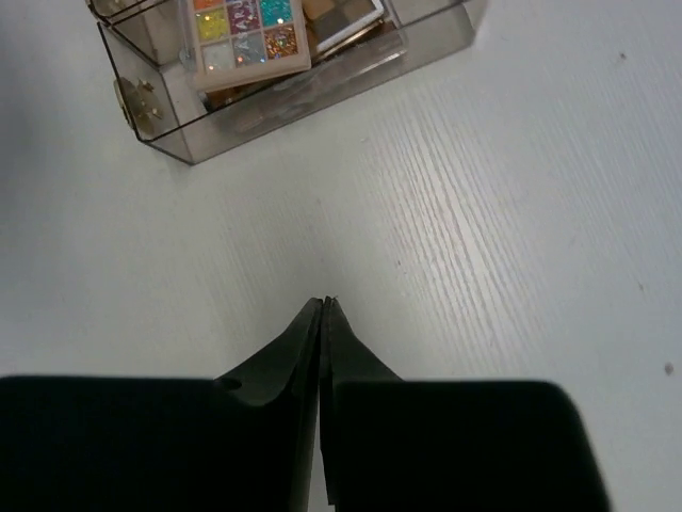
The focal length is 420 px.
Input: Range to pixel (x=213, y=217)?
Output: About 0.306 m
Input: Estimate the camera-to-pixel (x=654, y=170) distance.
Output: About 0.271 m
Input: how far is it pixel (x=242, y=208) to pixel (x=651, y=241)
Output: About 0.279 m
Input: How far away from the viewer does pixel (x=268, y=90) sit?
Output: About 0.246 m
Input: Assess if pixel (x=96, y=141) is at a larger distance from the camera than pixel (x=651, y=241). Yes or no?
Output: Yes
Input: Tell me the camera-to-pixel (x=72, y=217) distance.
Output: About 0.320 m
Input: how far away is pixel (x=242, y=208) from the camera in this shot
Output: About 0.304 m
